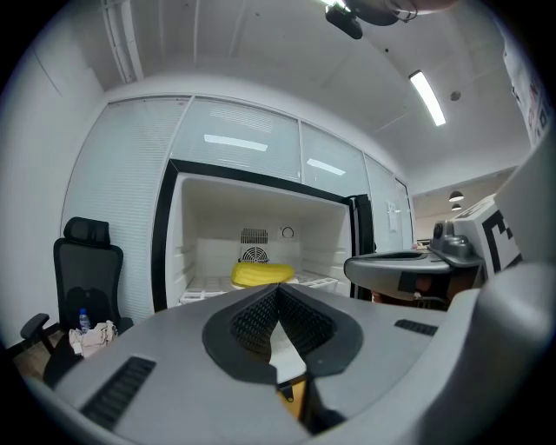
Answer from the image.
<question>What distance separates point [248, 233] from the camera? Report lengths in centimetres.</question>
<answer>39.0 centimetres</answer>
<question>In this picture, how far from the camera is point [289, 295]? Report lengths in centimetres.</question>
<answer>8.9 centimetres</answer>
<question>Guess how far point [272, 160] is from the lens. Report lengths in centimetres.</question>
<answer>98.0 centimetres</answer>
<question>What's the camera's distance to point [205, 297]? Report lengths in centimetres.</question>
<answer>18.4 centimetres</answer>
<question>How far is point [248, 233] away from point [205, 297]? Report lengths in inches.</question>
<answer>9.0 inches</answer>
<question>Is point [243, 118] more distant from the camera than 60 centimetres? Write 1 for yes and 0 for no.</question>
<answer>1</answer>
